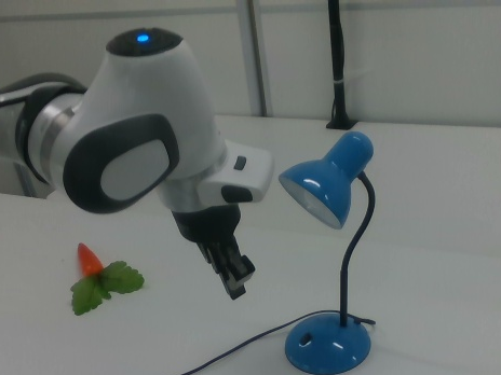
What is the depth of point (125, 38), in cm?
60.7
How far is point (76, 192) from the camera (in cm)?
58.7
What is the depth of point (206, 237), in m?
0.732
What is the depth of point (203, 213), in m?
0.708
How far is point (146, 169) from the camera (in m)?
0.601
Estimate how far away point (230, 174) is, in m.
0.673
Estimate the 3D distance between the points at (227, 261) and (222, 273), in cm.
3.1
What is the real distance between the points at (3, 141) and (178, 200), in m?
0.179
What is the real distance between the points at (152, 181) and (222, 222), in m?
0.132
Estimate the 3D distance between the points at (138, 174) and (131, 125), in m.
0.044
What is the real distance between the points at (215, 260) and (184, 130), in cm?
19.7
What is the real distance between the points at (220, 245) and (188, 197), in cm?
8.4
